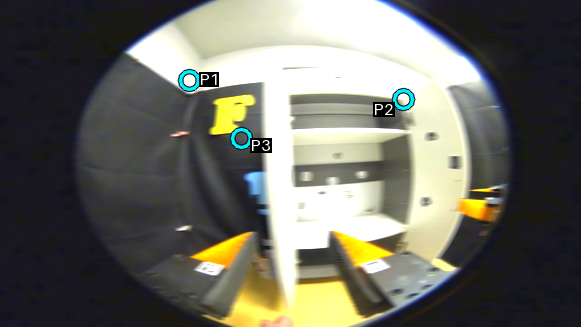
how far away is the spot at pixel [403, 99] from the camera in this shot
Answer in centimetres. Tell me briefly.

About 37.3 cm from the camera.

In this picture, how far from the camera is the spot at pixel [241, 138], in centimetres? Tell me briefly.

Depth: 75.7 cm.

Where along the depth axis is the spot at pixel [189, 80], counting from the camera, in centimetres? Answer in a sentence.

It's about 81.0 cm away.

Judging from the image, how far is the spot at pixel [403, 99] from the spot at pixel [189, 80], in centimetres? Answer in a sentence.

It's about 146.6 cm.

